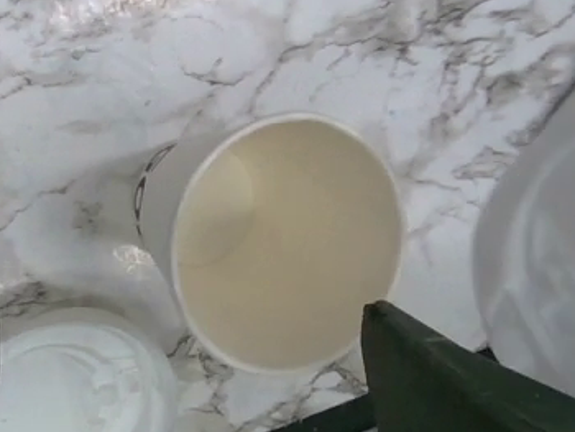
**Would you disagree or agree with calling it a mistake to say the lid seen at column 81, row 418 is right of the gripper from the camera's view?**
agree

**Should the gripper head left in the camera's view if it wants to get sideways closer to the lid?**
yes

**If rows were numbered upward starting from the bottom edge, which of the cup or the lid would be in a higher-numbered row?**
the cup

